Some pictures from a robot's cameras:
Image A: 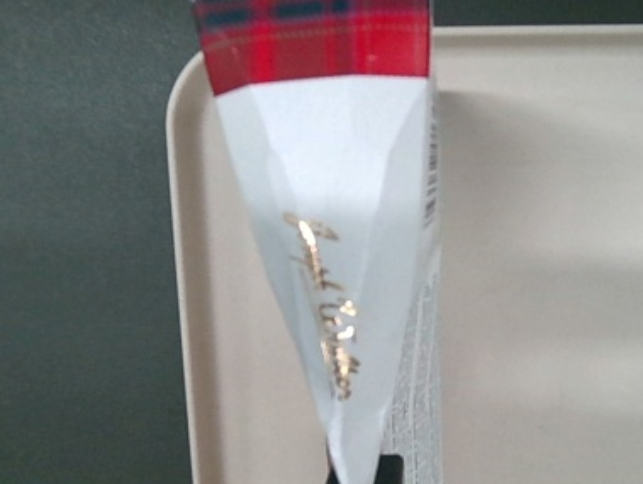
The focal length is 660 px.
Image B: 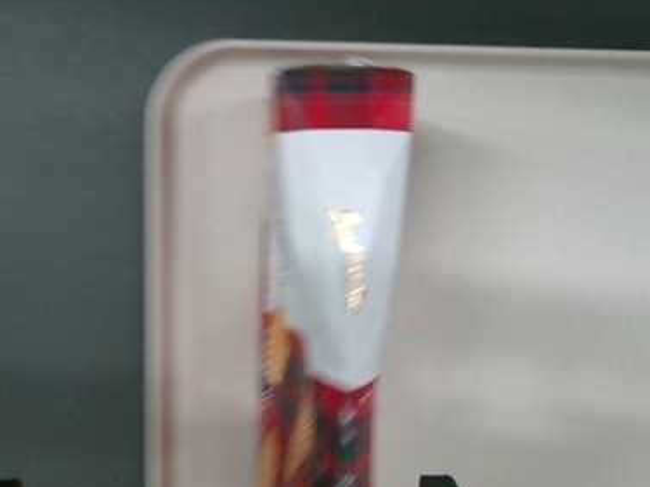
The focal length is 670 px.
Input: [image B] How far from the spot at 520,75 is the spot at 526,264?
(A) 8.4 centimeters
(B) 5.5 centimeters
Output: (A) 8.4 centimeters
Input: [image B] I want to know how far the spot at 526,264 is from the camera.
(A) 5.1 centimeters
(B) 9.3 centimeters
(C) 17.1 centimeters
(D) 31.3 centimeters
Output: (D) 31.3 centimeters
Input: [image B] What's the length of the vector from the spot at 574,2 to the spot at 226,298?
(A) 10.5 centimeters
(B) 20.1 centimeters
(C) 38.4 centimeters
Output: (B) 20.1 centimeters
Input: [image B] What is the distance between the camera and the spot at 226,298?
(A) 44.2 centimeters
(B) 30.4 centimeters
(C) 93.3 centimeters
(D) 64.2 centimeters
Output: (B) 30.4 centimeters
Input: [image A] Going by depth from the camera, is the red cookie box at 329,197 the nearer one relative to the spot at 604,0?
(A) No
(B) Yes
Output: (B) Yes
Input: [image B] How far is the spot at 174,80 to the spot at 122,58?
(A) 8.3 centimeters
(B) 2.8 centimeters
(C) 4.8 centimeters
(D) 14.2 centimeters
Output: (B) 2.8 centimeters
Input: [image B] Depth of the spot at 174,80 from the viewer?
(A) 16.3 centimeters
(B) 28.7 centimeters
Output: (B) 28.7 centimeters
